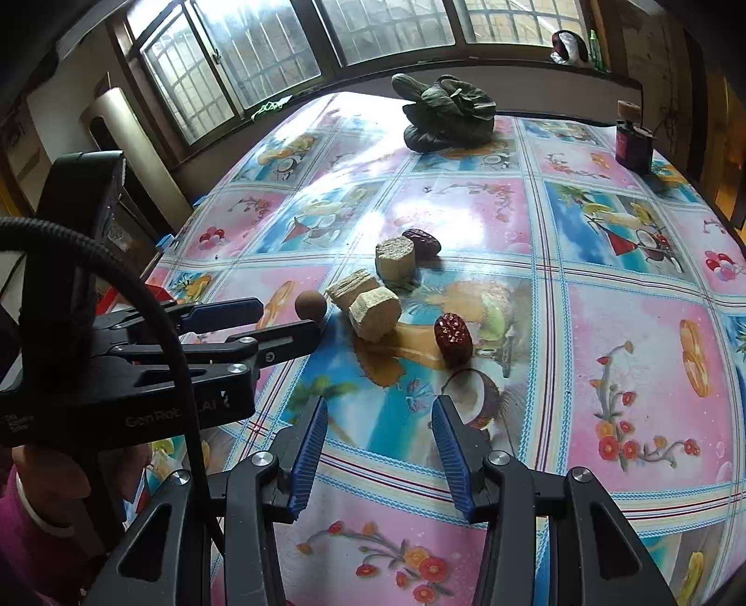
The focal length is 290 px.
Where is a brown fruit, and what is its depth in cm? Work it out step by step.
Location: (310, 304)
Endpoints: (294, 301), (326, 310)
Size in the image = √((326 - 294)² + (310 - 301)²) = 33 px
Actual size ≈ 2.2 cm
Distance from the camera = focal length × actual size / size in the image = 290 × 2.2 / 33 = 19.3 cm
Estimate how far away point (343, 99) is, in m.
0.426
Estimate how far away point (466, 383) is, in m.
0.139
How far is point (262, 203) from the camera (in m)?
0.353
